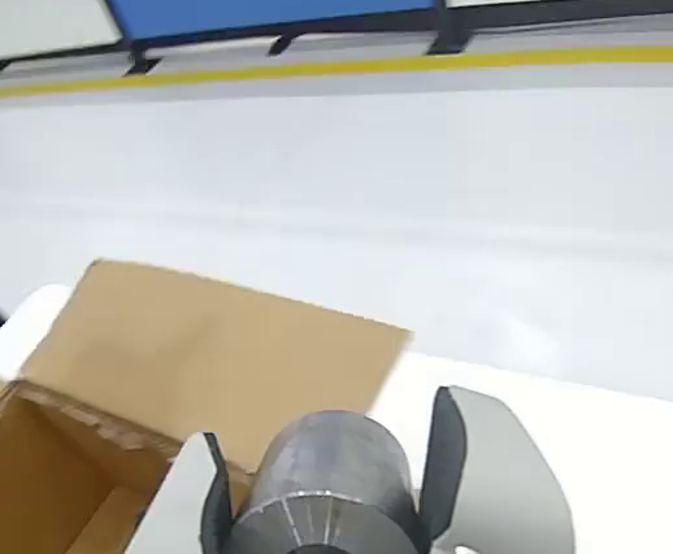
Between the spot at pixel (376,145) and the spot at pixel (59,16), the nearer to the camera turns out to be the spot at pixel (376,145).
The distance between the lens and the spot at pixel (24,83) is 3.4 meters.
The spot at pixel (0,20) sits 3.3 meters from the camera.
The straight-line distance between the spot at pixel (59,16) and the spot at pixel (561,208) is 2.6 meters.
